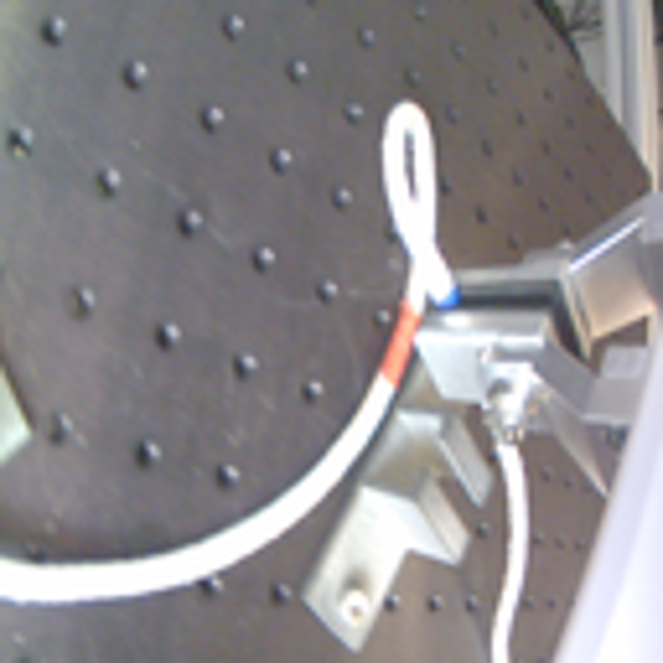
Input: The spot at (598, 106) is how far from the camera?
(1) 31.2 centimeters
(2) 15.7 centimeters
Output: (1) 31.2 centimeters
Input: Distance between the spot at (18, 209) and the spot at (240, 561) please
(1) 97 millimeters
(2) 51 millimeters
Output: (1) 97 millimeters
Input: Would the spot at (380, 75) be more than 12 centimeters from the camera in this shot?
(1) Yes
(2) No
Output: (1) Yes
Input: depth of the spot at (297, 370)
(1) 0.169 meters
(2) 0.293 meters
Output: (1) 0.169 meters
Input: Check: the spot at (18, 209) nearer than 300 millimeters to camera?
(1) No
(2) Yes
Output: (2) Yes
